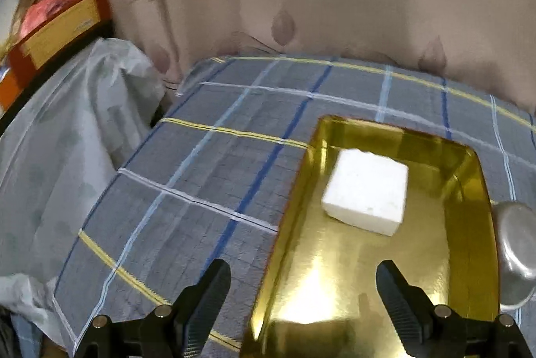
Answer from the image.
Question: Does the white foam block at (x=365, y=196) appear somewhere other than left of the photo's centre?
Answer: Yes.

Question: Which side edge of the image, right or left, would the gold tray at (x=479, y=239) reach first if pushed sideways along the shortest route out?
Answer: Right.

